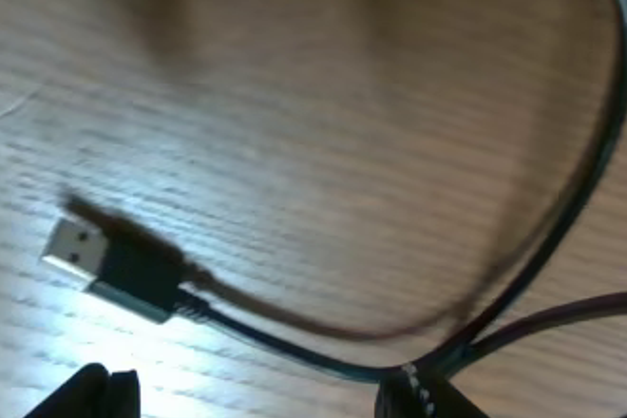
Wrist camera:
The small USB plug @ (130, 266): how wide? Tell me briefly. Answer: The width of the small USB plug @ (130, 266) is 0.017 m.
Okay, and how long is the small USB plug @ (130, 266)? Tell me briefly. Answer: Measured along its longest side, the small USB plug @ (130, 266) is about 0.034 m.
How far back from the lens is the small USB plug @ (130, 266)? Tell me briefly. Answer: The small USB plug @ (130, 266) sits 0.150 m from the camera.
